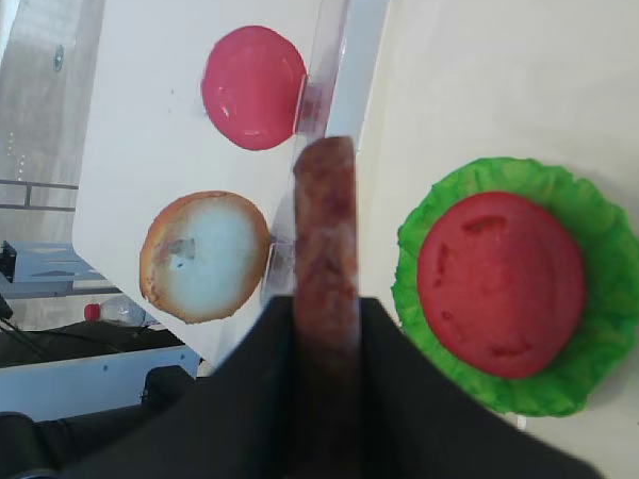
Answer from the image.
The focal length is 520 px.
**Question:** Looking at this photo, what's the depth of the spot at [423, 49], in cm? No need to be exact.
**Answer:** Looks like 31 centimeters.

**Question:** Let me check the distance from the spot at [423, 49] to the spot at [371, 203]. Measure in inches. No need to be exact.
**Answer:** It's about 4 inches.

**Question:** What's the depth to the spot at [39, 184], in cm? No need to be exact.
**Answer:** Roughly 388 centimeters.

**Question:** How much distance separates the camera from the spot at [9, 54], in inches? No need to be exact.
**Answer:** Maybe 163 inches.

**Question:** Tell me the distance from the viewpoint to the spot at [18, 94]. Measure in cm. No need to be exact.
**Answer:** That's 416 centimeters.

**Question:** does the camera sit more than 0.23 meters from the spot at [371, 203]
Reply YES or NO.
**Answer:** YES

